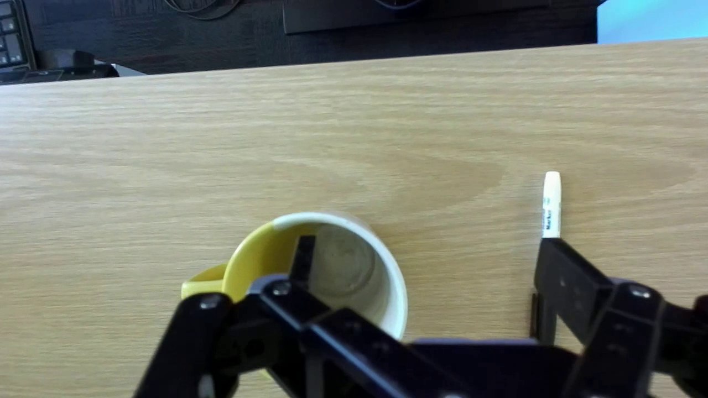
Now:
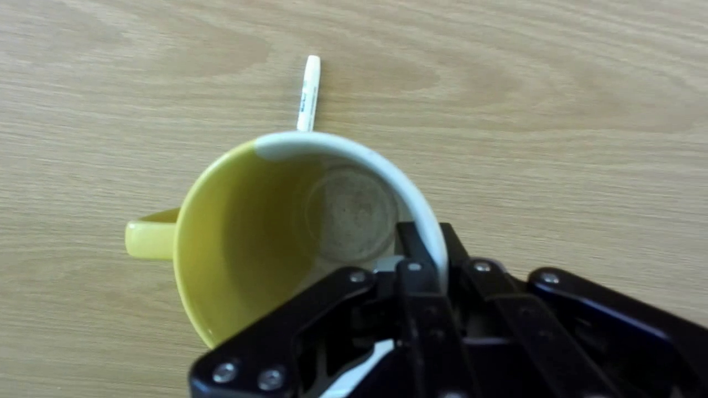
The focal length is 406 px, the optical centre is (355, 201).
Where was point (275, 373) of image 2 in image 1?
on the gripper
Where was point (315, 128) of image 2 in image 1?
hidden
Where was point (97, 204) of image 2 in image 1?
hidden
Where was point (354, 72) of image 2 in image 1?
[595, 179]
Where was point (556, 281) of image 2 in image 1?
on the gripper
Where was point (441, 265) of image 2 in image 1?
on the gripper
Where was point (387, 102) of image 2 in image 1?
[636, 205]
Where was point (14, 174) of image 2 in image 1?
hidden
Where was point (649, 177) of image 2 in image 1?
out of view
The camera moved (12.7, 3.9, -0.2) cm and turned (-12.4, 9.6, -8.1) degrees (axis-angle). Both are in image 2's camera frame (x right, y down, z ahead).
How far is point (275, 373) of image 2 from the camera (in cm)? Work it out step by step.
Match in image 1: it moves with the camera, so can't triangulate
Estimated depth ≈ 8.6 cm
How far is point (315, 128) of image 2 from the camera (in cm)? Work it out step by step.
Match in image 1: hidden, so can't triangulate
Estimated depth ≈ 32.1 cm
